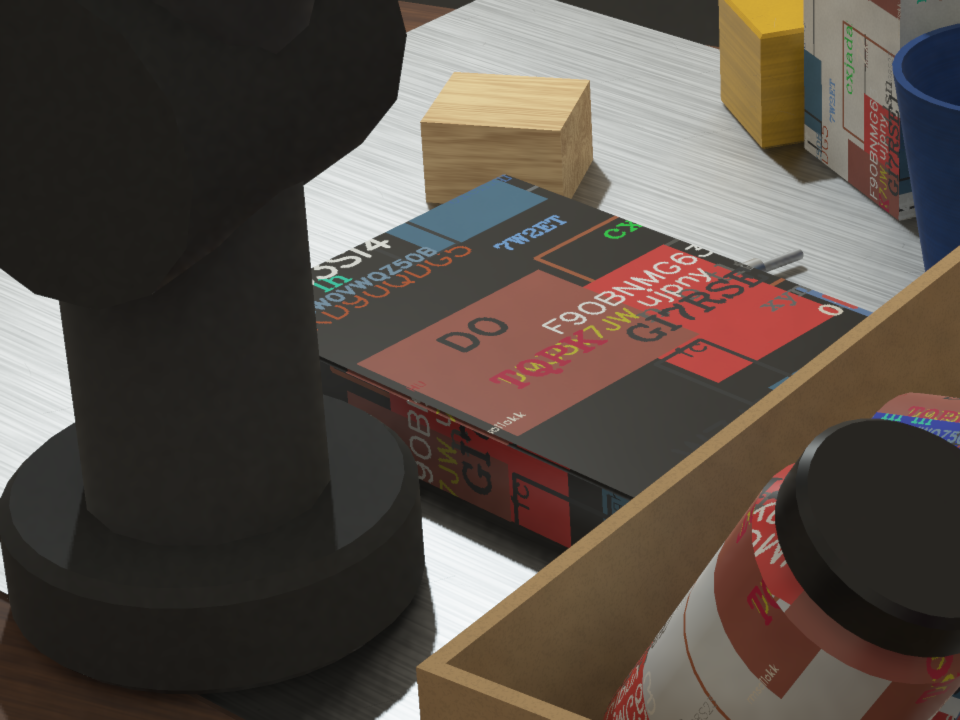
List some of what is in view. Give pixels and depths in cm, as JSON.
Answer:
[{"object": "book", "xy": [555, 349], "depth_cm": 99.3}]

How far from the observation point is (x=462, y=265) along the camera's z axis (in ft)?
3.433

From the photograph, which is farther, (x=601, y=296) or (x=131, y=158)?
(x=601, y=296)

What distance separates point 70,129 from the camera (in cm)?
81.5

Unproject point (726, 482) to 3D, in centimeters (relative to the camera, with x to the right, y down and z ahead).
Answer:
(6.5, 3.3, 84.9)

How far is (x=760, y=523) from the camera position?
72.6 cm

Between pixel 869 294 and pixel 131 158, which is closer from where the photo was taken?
pixel 131 158

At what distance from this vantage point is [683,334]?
99.7 centimetres

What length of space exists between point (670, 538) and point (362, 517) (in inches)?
4.15

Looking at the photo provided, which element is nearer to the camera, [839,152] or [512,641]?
[512,641]

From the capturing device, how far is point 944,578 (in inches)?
27.97

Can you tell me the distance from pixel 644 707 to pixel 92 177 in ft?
0.647

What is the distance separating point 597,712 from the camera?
0.825 metres

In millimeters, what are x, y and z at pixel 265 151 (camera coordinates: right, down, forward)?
(-56, -54, 829)

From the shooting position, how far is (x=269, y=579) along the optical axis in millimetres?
874

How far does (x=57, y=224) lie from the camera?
32.79 inches

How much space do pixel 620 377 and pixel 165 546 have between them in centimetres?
16.2

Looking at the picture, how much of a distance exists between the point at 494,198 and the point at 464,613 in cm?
21.5
